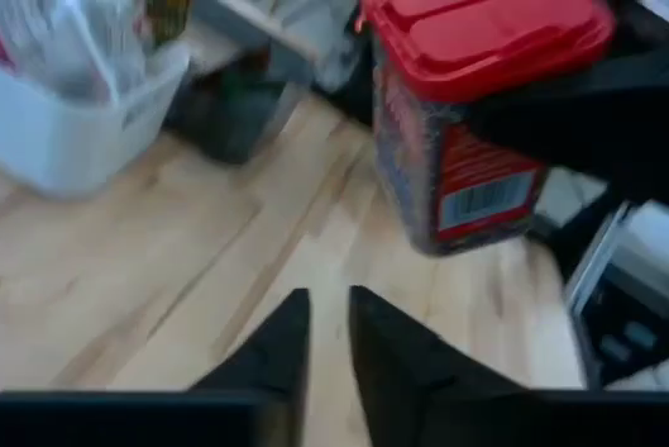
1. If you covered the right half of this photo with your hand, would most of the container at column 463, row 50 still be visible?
no
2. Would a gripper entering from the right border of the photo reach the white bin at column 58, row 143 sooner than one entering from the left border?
no
